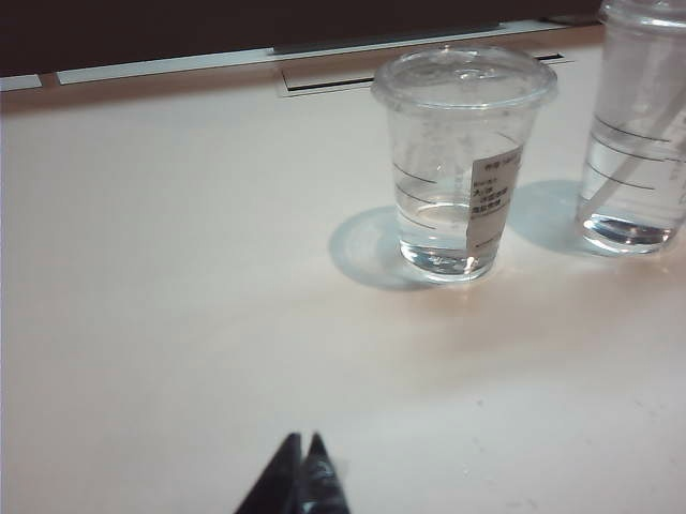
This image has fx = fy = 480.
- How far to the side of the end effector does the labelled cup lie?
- right: 64 mm
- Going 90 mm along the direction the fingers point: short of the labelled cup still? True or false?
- true
